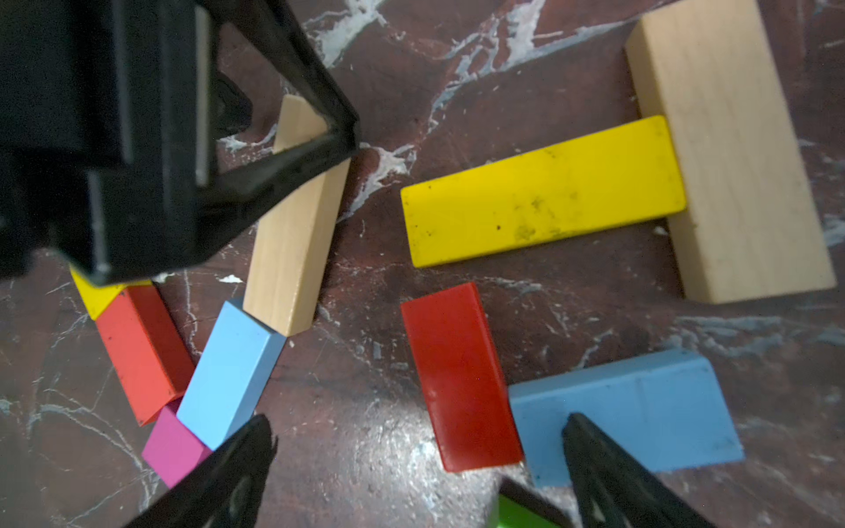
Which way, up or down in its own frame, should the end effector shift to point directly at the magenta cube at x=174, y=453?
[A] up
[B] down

B

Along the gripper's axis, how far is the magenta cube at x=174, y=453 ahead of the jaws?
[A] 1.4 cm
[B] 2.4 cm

B

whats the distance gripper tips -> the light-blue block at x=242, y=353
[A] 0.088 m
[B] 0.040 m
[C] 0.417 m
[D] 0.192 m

A

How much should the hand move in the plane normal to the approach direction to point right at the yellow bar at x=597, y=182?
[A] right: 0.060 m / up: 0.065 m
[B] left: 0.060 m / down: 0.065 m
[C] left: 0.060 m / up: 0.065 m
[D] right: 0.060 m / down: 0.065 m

A

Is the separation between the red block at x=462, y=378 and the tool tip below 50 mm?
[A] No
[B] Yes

B

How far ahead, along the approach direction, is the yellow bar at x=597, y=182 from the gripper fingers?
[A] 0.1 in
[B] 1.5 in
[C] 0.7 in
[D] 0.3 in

B

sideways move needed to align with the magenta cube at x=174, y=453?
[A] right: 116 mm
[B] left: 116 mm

B

